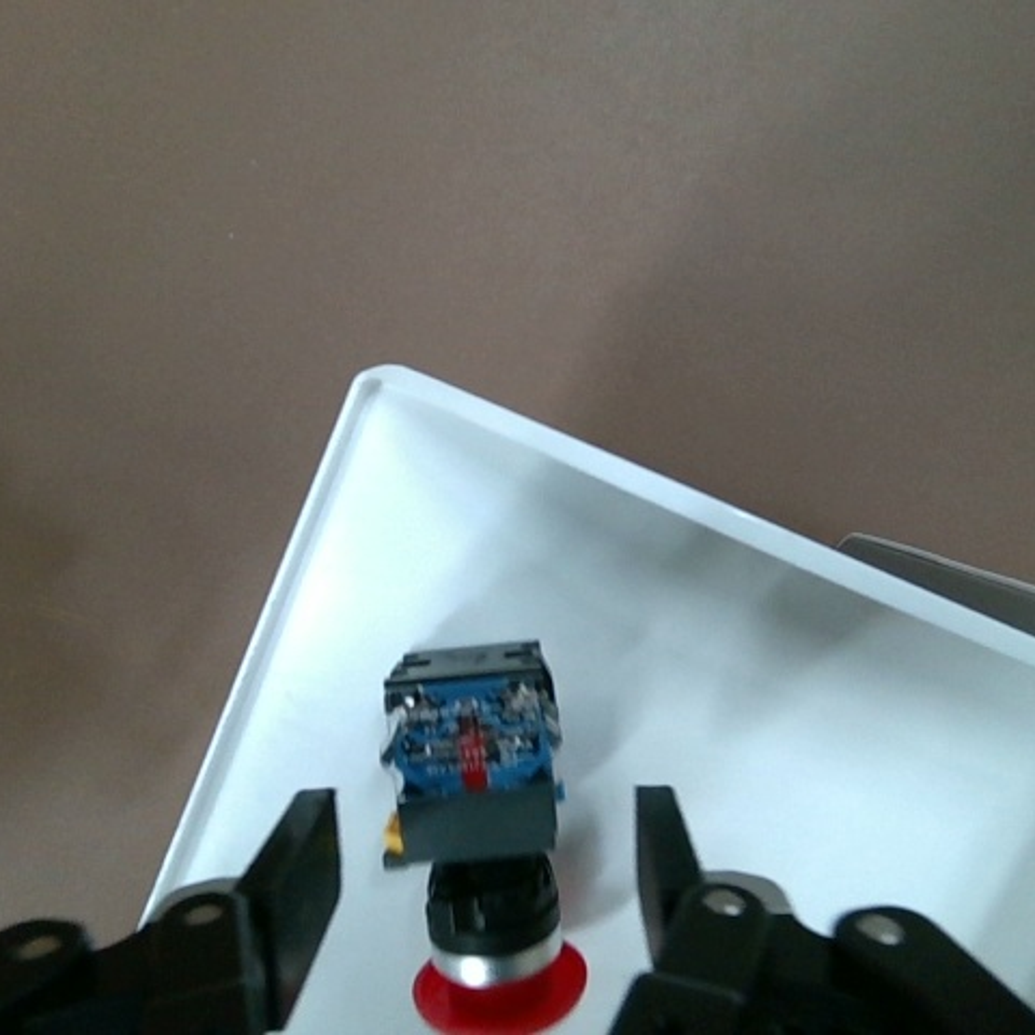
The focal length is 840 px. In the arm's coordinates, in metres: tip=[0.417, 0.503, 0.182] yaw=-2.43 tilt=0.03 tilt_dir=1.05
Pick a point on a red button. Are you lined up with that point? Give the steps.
Red button: at (475, 781)
Going straight down, the gripper lands at: (488, 806)
Offset right in the picture: about -0.003 m
Offset up in the picture: about 0.004 m
Picture right, in the arm's axes = (cos(yaw), sin(yaw)) = (cos(-2.43), sin(-2.43)) = (-0.757, -0.653)
Picture up, in the arm's axes = (-sin(yaw), cos(yaw)) = (0.653, -0.757)
Move = offset right * picture right + offset up * picture up = -0.003 * (-0.757, -0.653) + 0.004 * (0.653, -0.757) = (0.005, -0.001) m
Target = tip + move = (0.417, 0.503) + (0.005, -0.001) = (0.422, 0.502) m
Distance to move = sqrt(0.005^2 + (-0.001)^2) = 0.005 m
Lined up (within 0.02 m)? 0.005 < 0.02, so yes
